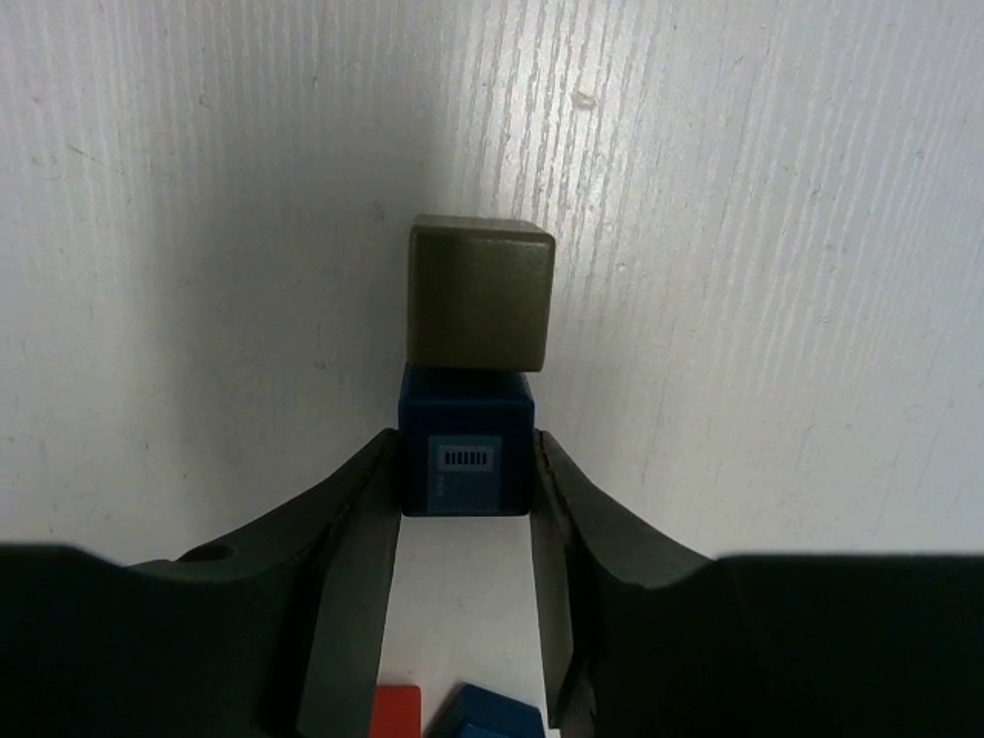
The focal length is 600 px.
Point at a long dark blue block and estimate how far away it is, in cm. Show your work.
Location: (466, 418)
Edges: (402, 439), (532, 439)
Apparent size = 532 - 402 = 130 px
Physical size ≈ 2.9 cm
Depth = focal length * physical size / apparent size = 600 * 2.9 / 130 = 13.4 cm
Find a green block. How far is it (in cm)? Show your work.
Location: (480, 272)
Edges: (409, 289), (548, 298)
Apparent size = sqrt((548 - 409)^2 + (298 - 289)^2) = 139 px
Physical size ≈ 2.8 cm
Depth = focal length * physical size / apparent size = 600 * 2.8 / 139 = 12.1 cm
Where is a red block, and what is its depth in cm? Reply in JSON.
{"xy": [397, 703], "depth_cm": 18.4}
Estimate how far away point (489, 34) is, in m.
0.132
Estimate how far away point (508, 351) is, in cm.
12.6
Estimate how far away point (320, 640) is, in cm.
7.3
